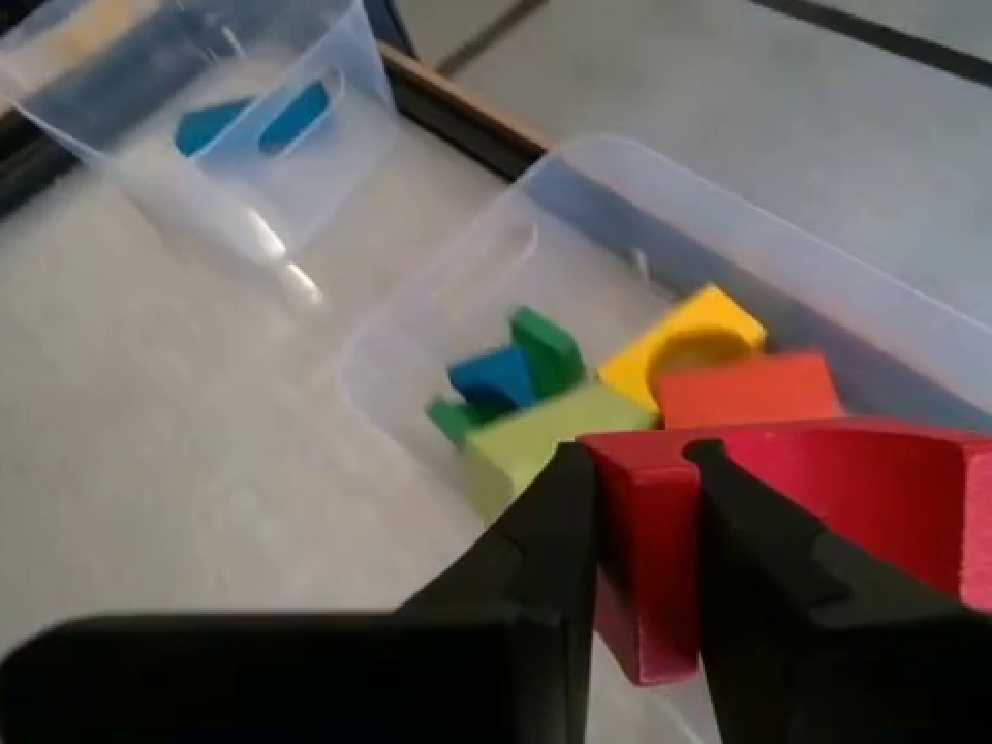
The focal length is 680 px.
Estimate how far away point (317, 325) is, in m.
0.339
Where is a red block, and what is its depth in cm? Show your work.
Pixel: (761, 389)
Endpoints: (658, 397), (831, 384)
Span in pixels = sqrt((831 - 658)^2 + (397 - 384)^2) = 173 px
True span ≈ 6.1 cm
Distance = focal length * true span / span in pixels = 680 * 6.1 / 173 = 24.0 cm
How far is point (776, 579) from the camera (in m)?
0.066
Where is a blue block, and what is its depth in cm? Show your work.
Pixel: (490, 379)
Endpoints: (461, 393), (531, 372)
Span in pixels = sqrt((531 - 461)^2 + (393 - 372)^2) = 73 px
True span ≈ 2.9 cm
Distance = focal length * true span / span in pixels = 680 * 2.9 / 73 = 27.0 cm
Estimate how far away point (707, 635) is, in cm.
8.8
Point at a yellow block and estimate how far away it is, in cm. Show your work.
Pixel: (711, 333)
Endpoints: (630, 397), (743, 310)
Span in pixels = sqrt((743 - 630)^2 + (397 - 310)^2) = 143 px
True span ≈ 5.7 cm
Distance = focal length * true span / span in pixels = 680 * 5.7 / 143 = 27.1 cm
